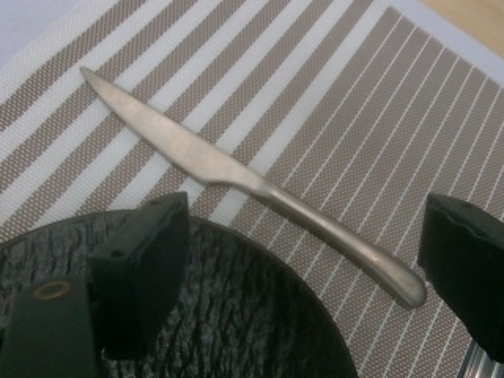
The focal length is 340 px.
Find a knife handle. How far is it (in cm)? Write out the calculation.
Location: (392, 274)
Opposite edges: (274, 185), (424, 301)
Span in pixels = √((424 − 274)² + (301 − 185)²) = 190 px
Real span ≈ 10.5 cm
Distance from the camera = focal length × real span / span in pixels = 340 × 10.5 / 190 = 18.8 cm
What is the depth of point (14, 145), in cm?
17.7
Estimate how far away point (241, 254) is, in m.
0.162
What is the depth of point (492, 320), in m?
0.072
